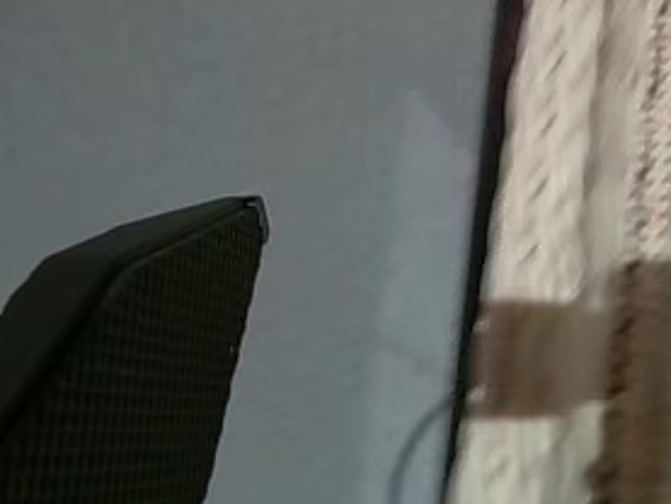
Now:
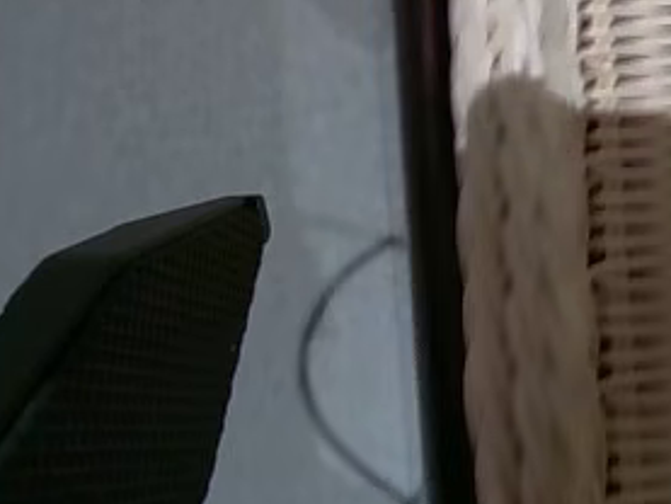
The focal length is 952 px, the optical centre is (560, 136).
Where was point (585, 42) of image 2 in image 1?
[643, 185]
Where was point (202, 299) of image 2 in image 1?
on the gripper
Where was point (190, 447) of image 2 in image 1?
on the gripper
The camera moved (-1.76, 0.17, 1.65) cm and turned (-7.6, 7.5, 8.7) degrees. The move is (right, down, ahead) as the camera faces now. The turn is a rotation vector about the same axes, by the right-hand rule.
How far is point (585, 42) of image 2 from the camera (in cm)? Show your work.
Same point in image 1: (643, 185)
Lens distortion: small
With the camera's turn undone = (643, 185) rotated by (7.6, -7.5, -8.7) degrees = (515, 55)
Disparity in x = 515 - 585 = -70 px
Pixels from centre = 515 - 560 = -45 px
Depth = (focal length * move right - pixels from centre * move ahead) / disparity = (952 * (-1.76) - (-45) * 1.65) / (-70) = (-1675.52 - (-74.25)) / (-70) = -1601.27 / (-70) = 22.9 cm
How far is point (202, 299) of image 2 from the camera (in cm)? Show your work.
Same point in image 1: it moves with the camera, so can't triangulate
Estimated depth: about 9.4 cm
